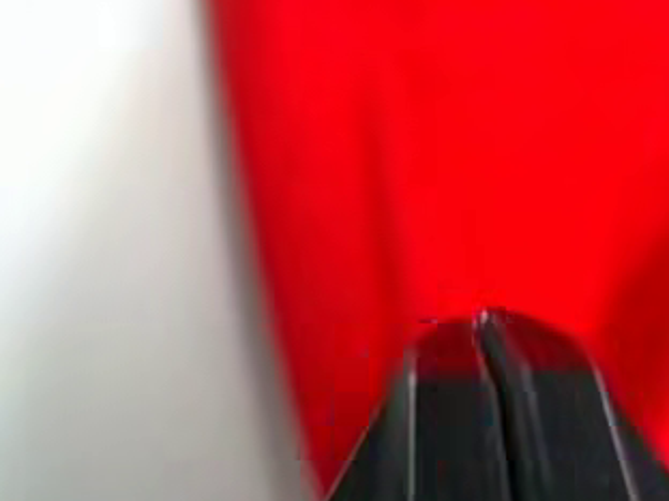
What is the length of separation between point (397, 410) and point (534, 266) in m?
0.062

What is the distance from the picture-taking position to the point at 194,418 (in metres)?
0.125

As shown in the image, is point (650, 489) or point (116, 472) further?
point (116, 472)

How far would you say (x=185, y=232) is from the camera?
13.8 centimetres

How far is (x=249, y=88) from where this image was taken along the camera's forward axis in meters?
0.145

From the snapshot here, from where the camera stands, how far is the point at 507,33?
5.94 inches

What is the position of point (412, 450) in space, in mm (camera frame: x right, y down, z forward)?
(6, 15, 64)

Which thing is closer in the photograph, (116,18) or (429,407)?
(429,407)

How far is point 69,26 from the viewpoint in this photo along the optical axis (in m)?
0.163

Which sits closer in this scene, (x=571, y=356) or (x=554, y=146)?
(x=571, y=356)

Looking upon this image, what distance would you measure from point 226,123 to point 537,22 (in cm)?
5.9

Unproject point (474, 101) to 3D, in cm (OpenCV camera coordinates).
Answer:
(2.4, -2.5, 14.2)

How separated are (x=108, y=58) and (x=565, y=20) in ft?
0.273

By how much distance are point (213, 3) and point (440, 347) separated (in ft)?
0.333

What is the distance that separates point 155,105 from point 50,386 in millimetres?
51

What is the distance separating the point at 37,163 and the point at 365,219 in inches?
2.37

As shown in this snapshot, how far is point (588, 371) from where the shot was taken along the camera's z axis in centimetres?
7.1

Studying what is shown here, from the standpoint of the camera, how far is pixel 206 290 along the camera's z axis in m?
0.132

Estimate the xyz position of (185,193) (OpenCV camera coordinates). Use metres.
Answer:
(-0.024, -0.009, 0.141)

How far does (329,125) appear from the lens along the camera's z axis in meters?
0.138

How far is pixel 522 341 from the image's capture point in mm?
77
